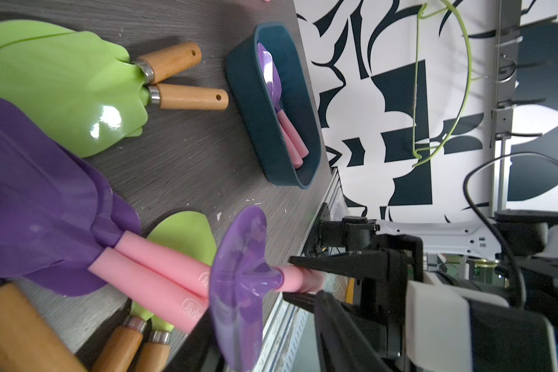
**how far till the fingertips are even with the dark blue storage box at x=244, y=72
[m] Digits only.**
0.258

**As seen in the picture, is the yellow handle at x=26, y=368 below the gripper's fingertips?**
yes

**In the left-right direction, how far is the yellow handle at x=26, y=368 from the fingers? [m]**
0.128 left

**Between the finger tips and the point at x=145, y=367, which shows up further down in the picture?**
the point at x=145, y=367

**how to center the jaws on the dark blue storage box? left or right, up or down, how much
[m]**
0.034 left, 0.083 up

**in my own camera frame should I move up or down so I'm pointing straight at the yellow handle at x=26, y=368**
down

